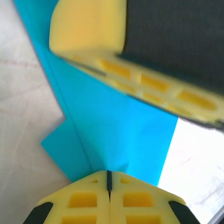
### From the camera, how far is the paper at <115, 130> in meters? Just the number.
0.093

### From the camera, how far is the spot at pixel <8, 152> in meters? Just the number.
0.066

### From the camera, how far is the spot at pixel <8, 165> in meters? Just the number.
0.067

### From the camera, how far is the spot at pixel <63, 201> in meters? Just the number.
0.064

